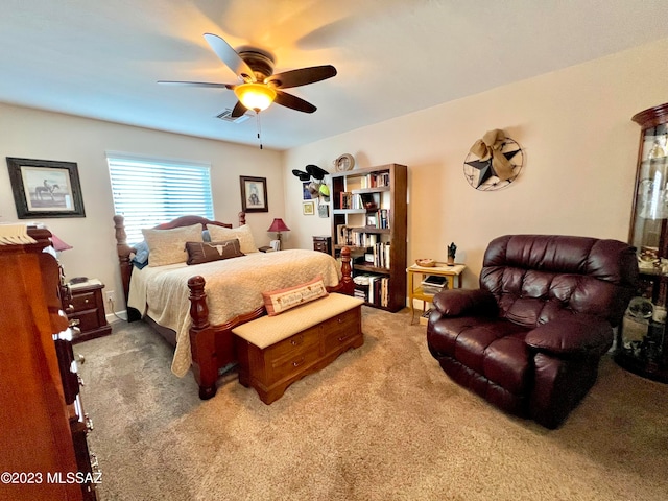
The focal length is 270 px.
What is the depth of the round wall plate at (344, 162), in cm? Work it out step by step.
Endpoints: (333, 162), (355, 162)
True span ≈ 30.5 cm
Span in pixels = 355 - 333 = 22 px
Distance = focal length × true span / span in pixels = 270 × 30.5 / 22 = 374.3 cm
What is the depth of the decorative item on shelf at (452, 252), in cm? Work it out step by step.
Endpoints: (452, 241), (451, 265)
True span ≈ 25.2 cm
Span in pixels = √((452 - 451)² + (265 - 241)²) = 24 px
Distance = focal length × true span / span in pixels = 270 × 25.2 / 24 = 283.5 cm
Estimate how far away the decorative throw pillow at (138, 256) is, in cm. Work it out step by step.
Endpoints: (142, 240), (139, 269)
True span ≈ 33.4 cm
Span in pixels = √((142 - 139)² + (269 - 240)²) = 29 px
Distance = focal length × true span / span in pixels = 270 × 33.4 / 29 = 311.0 cm
